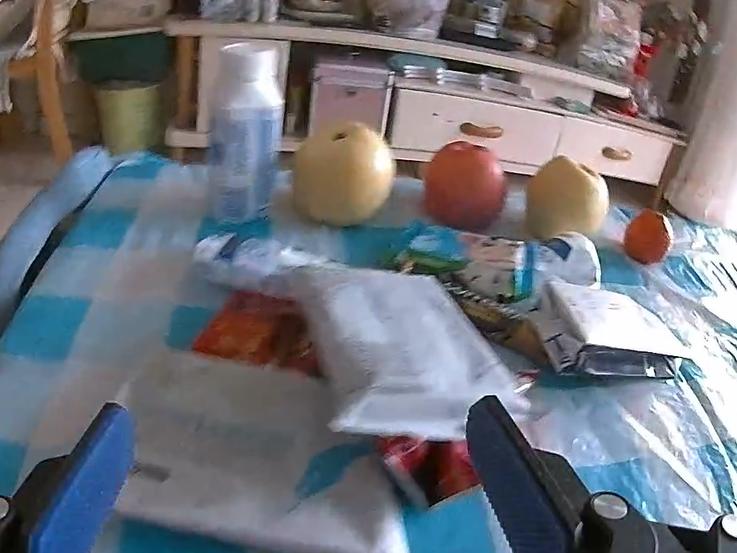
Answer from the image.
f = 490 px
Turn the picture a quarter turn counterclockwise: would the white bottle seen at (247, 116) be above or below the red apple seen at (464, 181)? below
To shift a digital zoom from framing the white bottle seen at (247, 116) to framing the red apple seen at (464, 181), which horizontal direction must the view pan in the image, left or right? right
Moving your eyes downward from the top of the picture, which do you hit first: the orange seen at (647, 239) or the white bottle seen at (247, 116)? the white bottle
